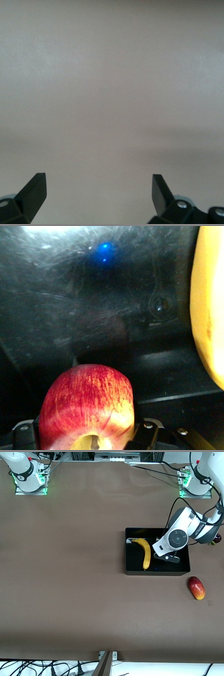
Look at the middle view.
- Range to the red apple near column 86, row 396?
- 0.116 meters
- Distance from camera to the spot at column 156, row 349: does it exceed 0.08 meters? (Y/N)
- Y
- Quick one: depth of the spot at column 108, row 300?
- 0.143 meters
